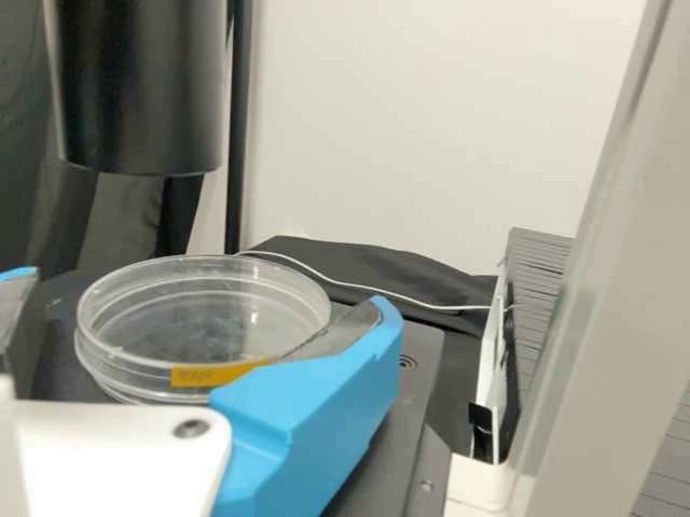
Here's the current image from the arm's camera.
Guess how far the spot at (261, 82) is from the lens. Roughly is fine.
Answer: Looks like 86 centimeters.
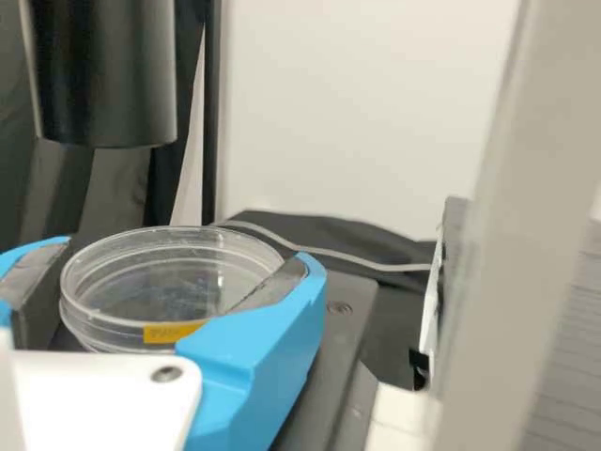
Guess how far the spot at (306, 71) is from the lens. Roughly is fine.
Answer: Looks like 82 centimeters.
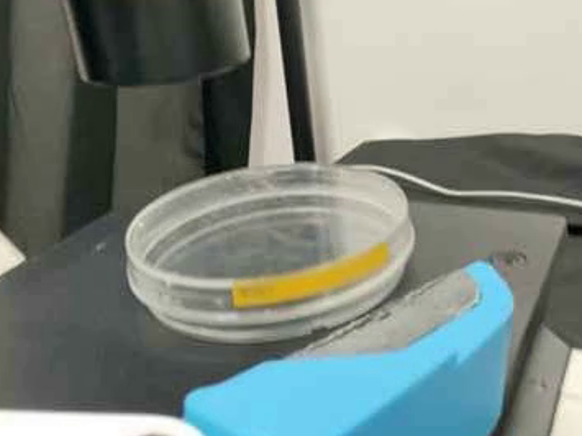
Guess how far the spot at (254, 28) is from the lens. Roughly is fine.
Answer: Looks like 100 centimeters.
